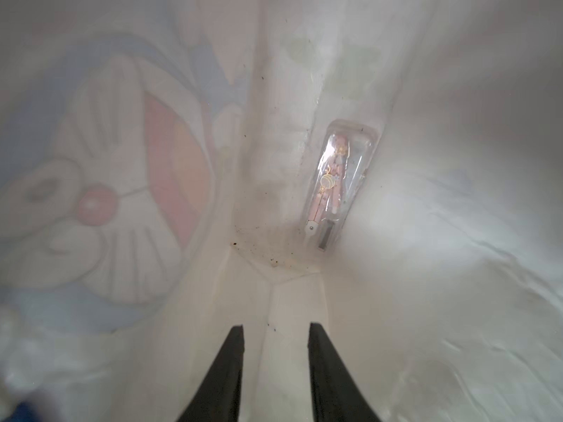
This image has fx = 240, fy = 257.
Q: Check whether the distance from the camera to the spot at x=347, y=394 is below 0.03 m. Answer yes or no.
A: No.
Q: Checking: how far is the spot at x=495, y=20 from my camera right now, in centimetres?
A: 15.9 cm.
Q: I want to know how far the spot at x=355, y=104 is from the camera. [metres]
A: 0.251 m.
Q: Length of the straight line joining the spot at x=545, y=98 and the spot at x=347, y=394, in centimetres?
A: 18.9 cm.
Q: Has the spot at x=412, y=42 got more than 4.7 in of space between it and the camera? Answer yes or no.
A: Yes.
